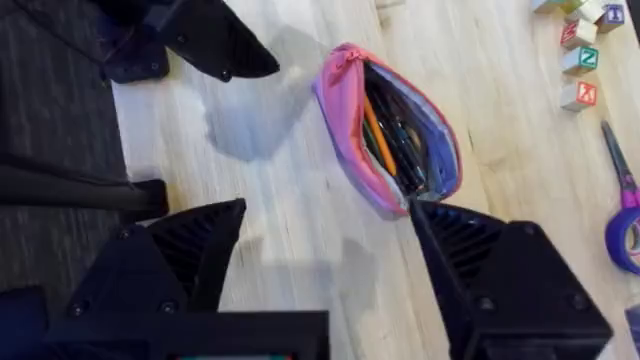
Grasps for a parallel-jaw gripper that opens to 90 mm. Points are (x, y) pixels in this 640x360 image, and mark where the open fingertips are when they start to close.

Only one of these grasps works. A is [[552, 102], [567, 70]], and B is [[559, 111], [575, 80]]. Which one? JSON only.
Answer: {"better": "B", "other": "slips"}

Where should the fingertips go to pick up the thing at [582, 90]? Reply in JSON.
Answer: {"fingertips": [[566, 78], [583, 116]]}

